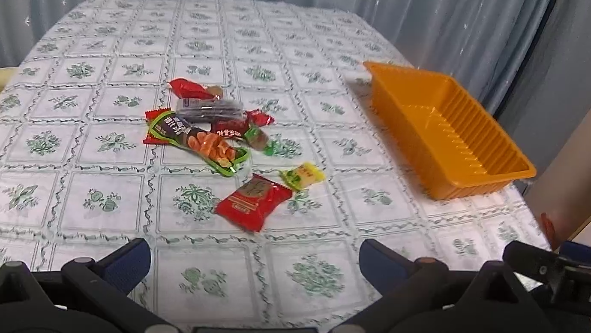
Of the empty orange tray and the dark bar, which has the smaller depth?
the dark bar
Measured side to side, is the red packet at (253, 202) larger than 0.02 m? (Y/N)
Y
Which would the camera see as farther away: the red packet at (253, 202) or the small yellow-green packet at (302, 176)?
the small yellow-green packet
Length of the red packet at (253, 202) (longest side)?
0.056 m
